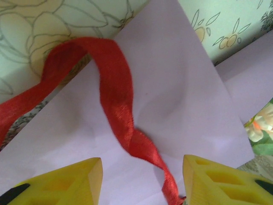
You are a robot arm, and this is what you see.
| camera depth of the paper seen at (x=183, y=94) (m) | 0.111 |
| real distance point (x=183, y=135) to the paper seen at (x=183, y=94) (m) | 0.040 |
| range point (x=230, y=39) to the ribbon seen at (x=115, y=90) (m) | 0.097 |
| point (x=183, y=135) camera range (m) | 0.134 |
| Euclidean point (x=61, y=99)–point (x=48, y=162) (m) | 0.047 |
